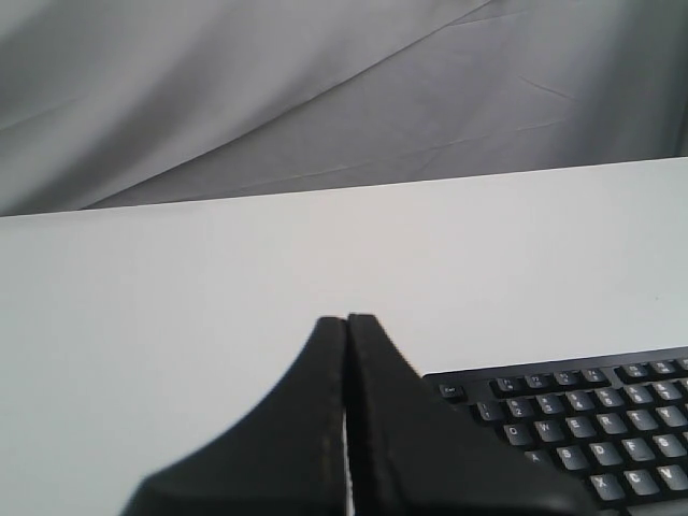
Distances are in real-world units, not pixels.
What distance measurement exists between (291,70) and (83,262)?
54.0 centimetres

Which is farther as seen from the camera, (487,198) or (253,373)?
(487,198)

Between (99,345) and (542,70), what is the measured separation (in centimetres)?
90.6

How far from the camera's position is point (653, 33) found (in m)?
0.98

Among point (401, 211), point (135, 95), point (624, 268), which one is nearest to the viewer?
point (624, 268)

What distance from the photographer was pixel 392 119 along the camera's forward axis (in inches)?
40.12

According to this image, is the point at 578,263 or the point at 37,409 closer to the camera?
the point at 37,409

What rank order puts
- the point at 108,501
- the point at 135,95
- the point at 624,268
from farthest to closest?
the point at 135,95 > the point at 624,268 > the point at 108,501

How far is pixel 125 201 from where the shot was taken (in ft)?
3.29

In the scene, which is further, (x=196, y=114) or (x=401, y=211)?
(x=196, y=114)

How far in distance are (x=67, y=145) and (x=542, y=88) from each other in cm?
87.0

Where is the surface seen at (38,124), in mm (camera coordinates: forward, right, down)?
(884, -503, -182)

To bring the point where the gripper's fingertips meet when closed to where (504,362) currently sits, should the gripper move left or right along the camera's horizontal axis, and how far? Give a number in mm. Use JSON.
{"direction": "right", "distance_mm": 116}

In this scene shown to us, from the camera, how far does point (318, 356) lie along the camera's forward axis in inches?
3.68

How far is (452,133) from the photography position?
105.1 cm

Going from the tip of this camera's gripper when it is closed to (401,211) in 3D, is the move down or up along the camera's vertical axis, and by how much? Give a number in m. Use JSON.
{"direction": "up", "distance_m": 0.057}

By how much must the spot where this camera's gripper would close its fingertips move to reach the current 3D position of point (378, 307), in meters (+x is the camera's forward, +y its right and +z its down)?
(0.326, 0.030, 0.030)

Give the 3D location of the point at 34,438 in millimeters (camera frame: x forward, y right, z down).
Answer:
(347, -199, 132)

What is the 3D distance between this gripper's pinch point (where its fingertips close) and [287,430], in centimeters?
5.3

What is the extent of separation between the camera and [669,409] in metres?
0.32

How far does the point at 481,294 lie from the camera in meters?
0.46

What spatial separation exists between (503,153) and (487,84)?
0.15 metres

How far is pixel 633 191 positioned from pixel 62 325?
1.943 ft

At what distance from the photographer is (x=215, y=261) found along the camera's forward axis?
20.45 inches

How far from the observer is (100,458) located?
0.33 metres

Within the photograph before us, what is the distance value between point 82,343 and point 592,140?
1.00 meters

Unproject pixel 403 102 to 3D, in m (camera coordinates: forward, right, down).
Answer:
(1.007, 0.117, -0.250)
